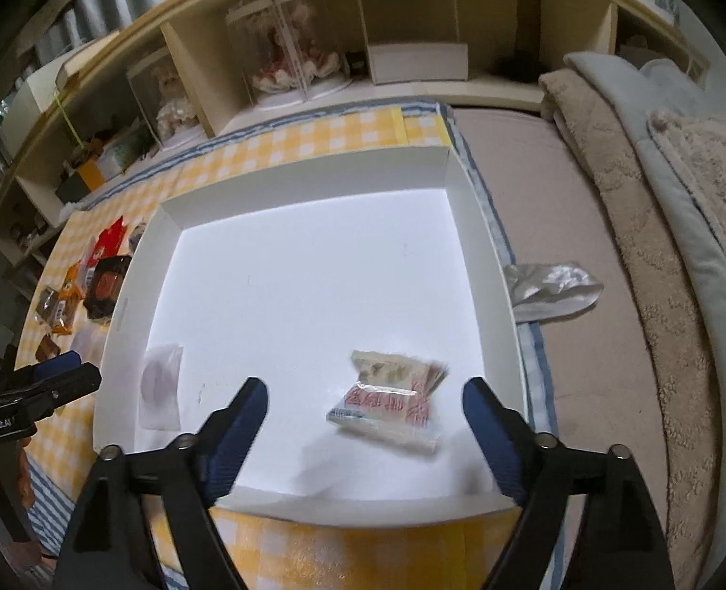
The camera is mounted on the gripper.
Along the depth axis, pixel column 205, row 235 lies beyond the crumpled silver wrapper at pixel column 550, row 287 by 7.7 centimeters.
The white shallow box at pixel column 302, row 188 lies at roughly 25.9 centimeters from the camera.
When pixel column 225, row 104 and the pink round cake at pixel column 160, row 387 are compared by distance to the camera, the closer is the pink round cake at pixel column 160, row 387.
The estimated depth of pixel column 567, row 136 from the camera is 28.4 centimeters.
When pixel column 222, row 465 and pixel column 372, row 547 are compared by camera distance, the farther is pixel column 372, row 547.
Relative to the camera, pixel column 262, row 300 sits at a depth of 22.8 centimeters.
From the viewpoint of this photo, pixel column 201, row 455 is 6.2 centimeters away.
